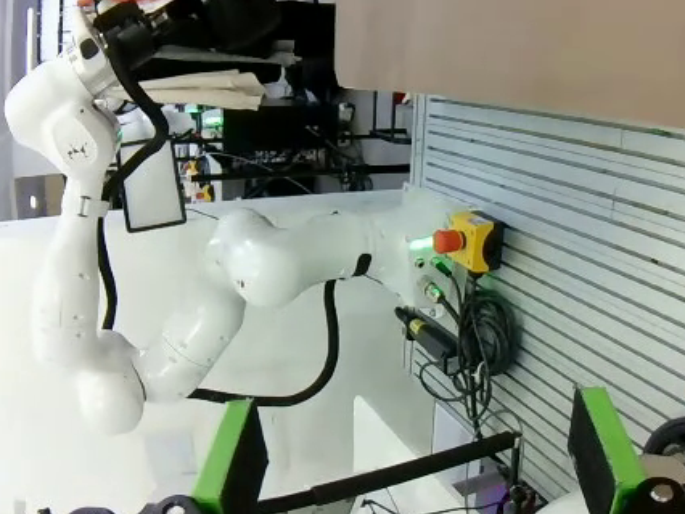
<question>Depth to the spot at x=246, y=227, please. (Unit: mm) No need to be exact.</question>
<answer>904 millimeters</answer>
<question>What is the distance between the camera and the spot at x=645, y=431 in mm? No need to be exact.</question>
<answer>656 millimeters</answer>
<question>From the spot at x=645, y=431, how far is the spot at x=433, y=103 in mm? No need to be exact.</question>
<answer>680 millimeters</answer>
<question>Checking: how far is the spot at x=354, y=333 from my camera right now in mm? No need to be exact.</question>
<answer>1782 millimeters</answer>
